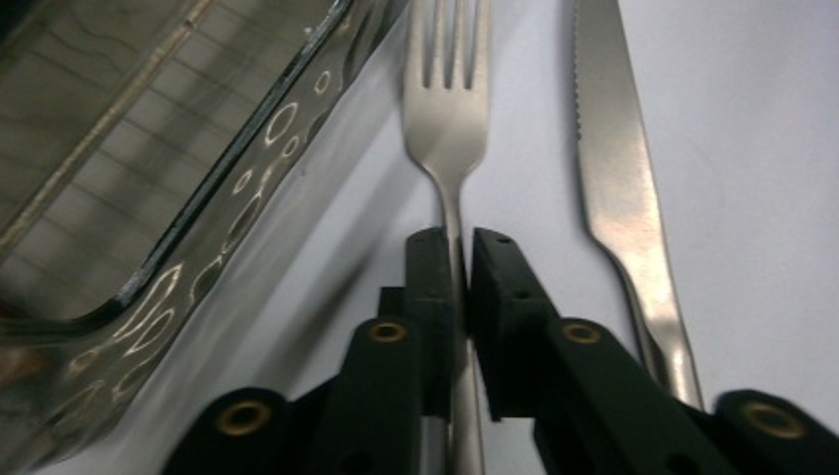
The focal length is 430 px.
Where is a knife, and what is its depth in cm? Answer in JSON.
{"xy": [616, 171], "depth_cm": 12.1}
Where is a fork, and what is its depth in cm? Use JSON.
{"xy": [446, 74], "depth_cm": 12.4}
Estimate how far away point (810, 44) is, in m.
0.138
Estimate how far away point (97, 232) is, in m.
0.107
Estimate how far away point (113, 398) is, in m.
0.089
